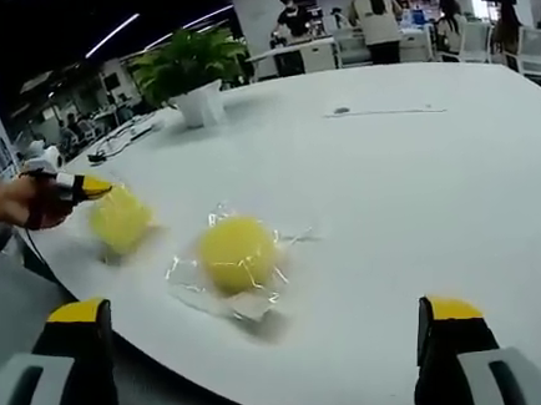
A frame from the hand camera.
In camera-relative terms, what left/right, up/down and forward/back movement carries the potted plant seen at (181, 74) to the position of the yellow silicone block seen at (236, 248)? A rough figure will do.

0.22m right, 0.40m down and 0.45m back

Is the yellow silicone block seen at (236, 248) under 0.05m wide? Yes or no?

no

